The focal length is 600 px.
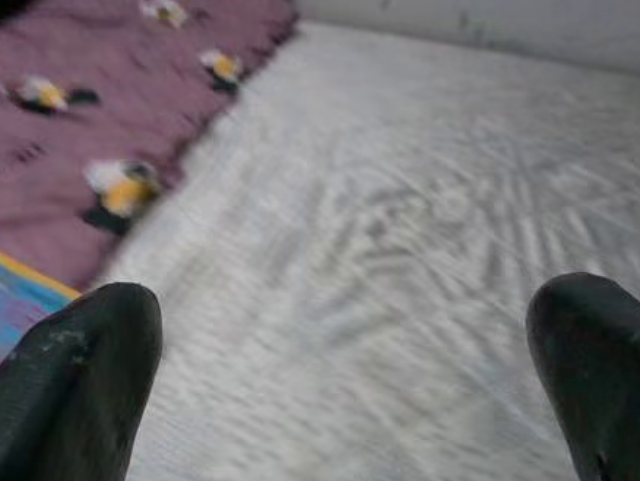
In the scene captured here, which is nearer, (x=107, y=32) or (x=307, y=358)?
(x=307, y=358)

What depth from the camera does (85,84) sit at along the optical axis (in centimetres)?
87.7

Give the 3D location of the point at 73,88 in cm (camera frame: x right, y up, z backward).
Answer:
(-35.5, 21.8, -86.0)

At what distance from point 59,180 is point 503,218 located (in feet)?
1.663

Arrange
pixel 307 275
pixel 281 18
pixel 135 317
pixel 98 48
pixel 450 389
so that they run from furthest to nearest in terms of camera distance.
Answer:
1. pixel 281 18
2. pixel 98 48
3. pixel 307 275
4. pixel 450 389
5. pixel 135 317

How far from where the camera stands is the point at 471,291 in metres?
0.587

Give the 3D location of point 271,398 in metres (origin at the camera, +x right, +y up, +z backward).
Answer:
(-0.037, -0.120, -0.444)

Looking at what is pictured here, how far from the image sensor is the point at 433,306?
559 millimetres

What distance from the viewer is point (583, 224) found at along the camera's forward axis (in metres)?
0.734

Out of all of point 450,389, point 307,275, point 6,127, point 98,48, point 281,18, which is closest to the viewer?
point 450,389

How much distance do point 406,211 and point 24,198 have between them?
41.8 centimetres

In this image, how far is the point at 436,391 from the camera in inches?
18.37

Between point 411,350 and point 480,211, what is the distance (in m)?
0.287

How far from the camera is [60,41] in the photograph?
100.9 cm

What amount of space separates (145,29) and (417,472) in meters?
0.960

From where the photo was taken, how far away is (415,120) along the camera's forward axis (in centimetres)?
95.2

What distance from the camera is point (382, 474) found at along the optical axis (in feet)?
1.300

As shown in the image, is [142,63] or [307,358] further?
[142,63]

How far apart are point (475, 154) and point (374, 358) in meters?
0.479

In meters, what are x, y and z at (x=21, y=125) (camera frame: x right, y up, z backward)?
(-0.373, 0.143, -0.742)

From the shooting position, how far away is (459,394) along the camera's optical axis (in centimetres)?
46.6

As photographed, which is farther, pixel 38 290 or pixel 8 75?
pixel 8 75

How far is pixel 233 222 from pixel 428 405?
304mm
